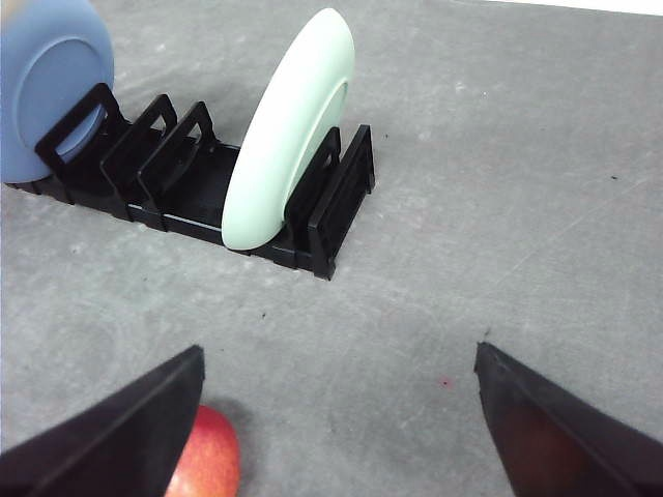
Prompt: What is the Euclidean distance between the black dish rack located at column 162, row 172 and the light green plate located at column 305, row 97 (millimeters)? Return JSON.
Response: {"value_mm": 248}

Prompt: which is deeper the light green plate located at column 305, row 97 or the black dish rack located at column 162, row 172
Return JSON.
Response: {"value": "black dish rack"}

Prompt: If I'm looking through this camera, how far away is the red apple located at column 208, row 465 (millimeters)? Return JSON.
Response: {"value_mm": 281}

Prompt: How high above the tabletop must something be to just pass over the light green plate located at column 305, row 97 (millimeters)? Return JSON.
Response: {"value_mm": 190}

